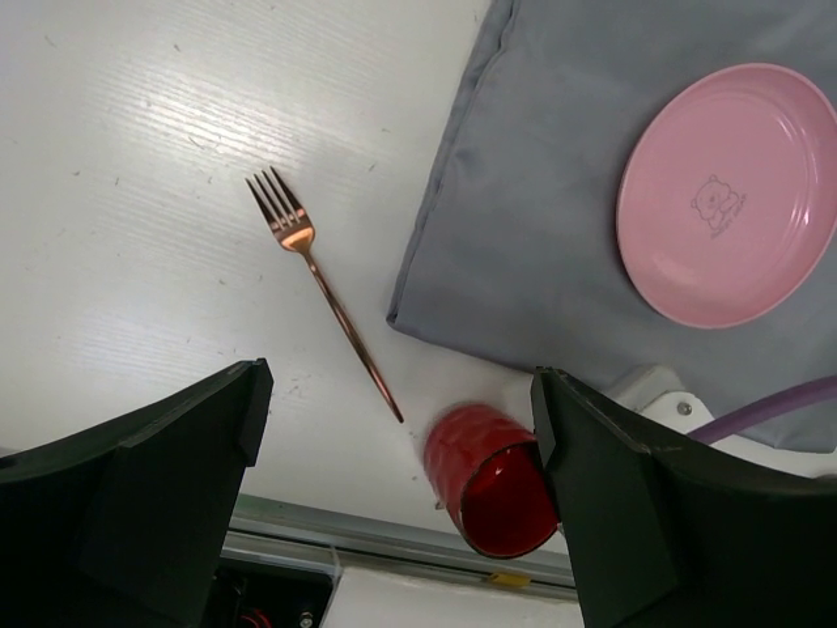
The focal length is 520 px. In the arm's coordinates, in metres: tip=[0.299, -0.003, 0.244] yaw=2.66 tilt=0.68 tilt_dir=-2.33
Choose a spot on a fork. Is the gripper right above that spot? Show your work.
Fork: pixel (292, 228)
Where the gripper would land: (342, 268)
Error right in the picture ≈ -0.034 m
Error up in the picture ≈ 0.030 m
Picture right, in the arm's axes = (cos(yaw), sin(yaw)) = (cos(2.66), sin(2.66)) = (-0.886, 0.463)
Picture up, in the arm's axes = (-sin(yaw), cos(yaw)) = (-0.463, -0.886)
Move = error right * picture right + error up * picture up = -0.034 * (-0.886, 0.463) + 0.030 * (-0.463, -0.886) = (0.016, -0.042) m
Target = tip + move = (0.299, -0.003) + (0.016, -0.042) = (0.315, -0.045) m
Distance to move = sqrt(0.016^2 + (-0.042)^2) = 0.045 m
Lined up (within 0.02 m)? 0.045 >= 0.02, so no
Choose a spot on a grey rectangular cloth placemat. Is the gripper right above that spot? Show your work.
Grey rectangular cloth placemat: pixel (513, 278)
Where the gripper would land: (342, 268)
Error right in the picture ≈ 0.129 m
Error up in the picture ≈ -0.010 m
Picture right, in the arm's axes = (cos(yaw), sin(yaw)) = (cos(2.66), sin(2.66)) = (-0.886, 0.463)
Picture up, in the arm's axes = (-sin(yaw), cos(yaw)) = (-0.463, -0.886)
Move = error right * picture right + error up * picture up = 0.129 * (-0.886, 0.463) + (-0.010) * (-0.463, -0.886) = (-0.110, 0.069) m
Target = tip + move = (0.299, -0.003) + (-0.110, 0.069) = (0.189, 0.066) m
Distance to move = sqrt((-0.110)^2 + 0.069^2) = 0.130 m
Lined up (within 0.02 m)? 0.130 >= 0.02, so no
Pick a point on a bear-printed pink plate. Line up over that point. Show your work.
Bear-printed pink plate: pixel (727, 209)
Where the gripper would land: (342, 268)
Error right in the picture ≈ 0.312 m
Error up in the picture ≈ 0.042 m
Picture right, in the arm's axes = (cos(yaw), sin(yaw)) = (cos(2.66), sin(2.66)) = (-0.886, 0.463)
Picture up, in the arm's axes = (-sin(yaw), cos(yaw)) = (-0.463, -0.886)
Move = error right * picture right + error up * picture up = 0.312 * (-0.886, 0.463) + 0.042 * (-0.463, -0.886) = (-0.296, 0.107) m
Target = tip + move = (0.299, -0.003) + (-0.296, 0.107) = (0.003, 0.104) m
Distance to move = sqrt((-0.296)^2 + 0.107^2) = 0.315 m
Already lined up (within 0.02 m)? 0.315 >= 0.02, so no
